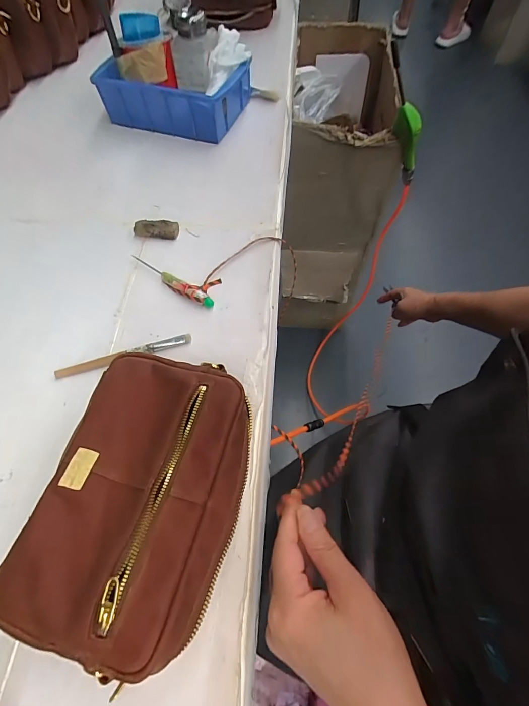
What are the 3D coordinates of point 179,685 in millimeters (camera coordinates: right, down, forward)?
(-56, 216, 230)

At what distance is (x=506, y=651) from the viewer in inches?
7.98

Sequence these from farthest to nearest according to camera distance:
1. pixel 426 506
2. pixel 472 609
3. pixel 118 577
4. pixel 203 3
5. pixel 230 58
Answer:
pixel 203 3 > pixel 230 58 > pixel 426 506 > pixel 472 609 > pixel 118 577

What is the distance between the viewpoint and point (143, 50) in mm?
477

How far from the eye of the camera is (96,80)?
0.500 m

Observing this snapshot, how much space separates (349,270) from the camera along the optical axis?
948mm

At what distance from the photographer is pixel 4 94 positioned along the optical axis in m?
0.565

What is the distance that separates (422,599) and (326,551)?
8.28 inches

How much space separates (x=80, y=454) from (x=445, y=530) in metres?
0.277

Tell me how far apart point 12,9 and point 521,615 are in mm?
935

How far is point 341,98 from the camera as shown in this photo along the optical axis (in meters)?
0.890

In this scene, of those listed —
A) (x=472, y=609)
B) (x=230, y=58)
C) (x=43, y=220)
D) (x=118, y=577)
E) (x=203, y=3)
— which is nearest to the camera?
(x=118, y=577)

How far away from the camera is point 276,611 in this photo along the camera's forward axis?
21.5cm

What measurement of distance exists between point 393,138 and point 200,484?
0.690m

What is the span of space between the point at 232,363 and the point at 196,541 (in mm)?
160

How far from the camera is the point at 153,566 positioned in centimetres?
20.6

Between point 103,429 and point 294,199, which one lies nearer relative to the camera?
point 103,429

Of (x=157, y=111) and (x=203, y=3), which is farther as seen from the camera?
(x=203, y=3)

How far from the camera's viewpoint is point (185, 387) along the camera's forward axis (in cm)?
26.7

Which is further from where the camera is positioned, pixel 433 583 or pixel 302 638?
pixel 433 583

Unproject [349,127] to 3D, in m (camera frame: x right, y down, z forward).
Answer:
(0.156, -0.413, 0.648)

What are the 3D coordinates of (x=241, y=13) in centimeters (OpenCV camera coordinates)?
(-4.5, -66.1, 68.8)

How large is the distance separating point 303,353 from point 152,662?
105.6 cm
